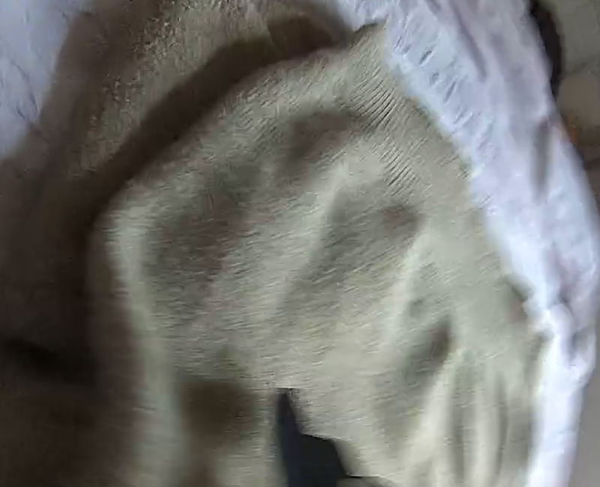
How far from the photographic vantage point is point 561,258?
0.642 m

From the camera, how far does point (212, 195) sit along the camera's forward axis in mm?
123

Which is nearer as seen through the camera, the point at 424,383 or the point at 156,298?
the point at 156,298

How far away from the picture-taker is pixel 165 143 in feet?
0.403

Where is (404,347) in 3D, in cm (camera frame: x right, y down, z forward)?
(5.0, 4.7, 20.7)

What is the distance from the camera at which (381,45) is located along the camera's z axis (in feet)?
0.735

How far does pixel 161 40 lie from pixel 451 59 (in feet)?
0.877

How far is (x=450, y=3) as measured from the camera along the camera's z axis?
385 millimetres

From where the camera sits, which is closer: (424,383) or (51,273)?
(51,273)

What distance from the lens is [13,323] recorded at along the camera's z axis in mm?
89

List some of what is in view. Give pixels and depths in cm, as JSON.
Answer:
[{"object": "garment", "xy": [279, 236], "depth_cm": 13.6}]

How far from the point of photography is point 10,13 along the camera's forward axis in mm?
99

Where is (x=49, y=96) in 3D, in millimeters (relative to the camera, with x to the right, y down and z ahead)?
(-65, -41, 106)

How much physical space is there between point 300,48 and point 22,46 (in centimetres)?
11.3

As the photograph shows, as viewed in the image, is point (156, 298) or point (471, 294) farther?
point (471, 294)

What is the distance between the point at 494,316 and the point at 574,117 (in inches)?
72.27

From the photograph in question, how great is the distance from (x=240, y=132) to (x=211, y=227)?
1.25 inches

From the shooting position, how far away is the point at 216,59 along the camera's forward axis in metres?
0.143
